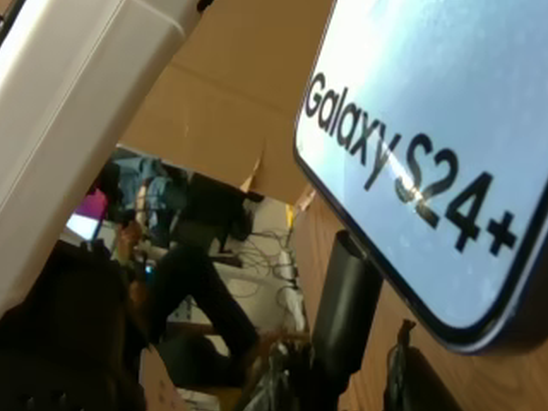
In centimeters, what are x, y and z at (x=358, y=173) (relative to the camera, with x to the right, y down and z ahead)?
(1.3, -0.5, 8.1)

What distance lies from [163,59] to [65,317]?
15.0 centimetres

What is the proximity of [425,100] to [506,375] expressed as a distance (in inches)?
17.16

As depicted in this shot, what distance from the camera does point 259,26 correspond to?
807mm

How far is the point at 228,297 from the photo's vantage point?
7.365 feet

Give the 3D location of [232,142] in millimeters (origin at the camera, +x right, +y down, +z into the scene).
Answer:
(-61, -98, 882)

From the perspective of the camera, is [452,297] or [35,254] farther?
[35,254]

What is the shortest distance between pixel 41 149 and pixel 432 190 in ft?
0.691

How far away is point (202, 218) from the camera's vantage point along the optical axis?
3.760 meters

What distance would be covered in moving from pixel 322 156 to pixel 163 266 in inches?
85.74

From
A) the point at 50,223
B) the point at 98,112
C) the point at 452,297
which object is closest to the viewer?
the point at 452,297

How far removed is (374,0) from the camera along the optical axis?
8.8cm

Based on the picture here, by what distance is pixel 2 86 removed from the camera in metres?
0.227

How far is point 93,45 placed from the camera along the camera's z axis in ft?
0.727

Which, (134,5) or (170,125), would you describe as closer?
(134,5)

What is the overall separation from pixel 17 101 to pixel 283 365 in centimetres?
18.8

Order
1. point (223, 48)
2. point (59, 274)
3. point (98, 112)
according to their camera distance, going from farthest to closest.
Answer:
1. point (223, 48)
2. point (59, 274)
3. point (98, 112)

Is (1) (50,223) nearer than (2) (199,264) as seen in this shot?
Yes

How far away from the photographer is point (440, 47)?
0.067 meters

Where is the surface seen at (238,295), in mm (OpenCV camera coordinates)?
(-196, 545, 3518)

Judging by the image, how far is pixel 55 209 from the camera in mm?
256

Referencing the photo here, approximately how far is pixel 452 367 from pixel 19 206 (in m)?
0.397

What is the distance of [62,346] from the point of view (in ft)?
0.941
